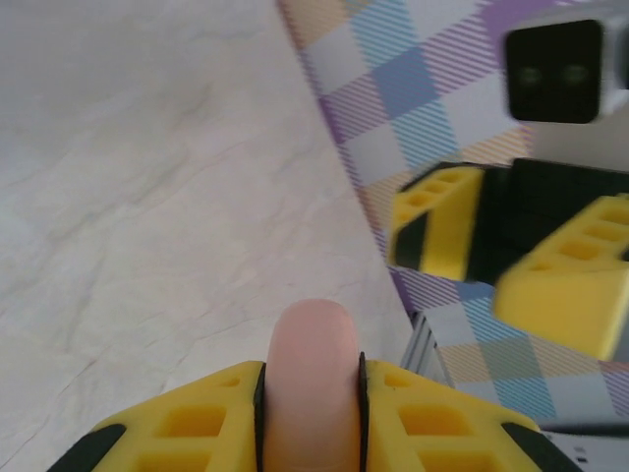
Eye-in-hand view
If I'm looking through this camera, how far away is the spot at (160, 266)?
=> 30.1cm
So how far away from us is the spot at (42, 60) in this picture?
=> 26.8cm
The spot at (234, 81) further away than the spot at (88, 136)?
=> yes
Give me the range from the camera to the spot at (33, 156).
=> 24.6cm
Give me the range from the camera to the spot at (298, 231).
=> 46.9cm
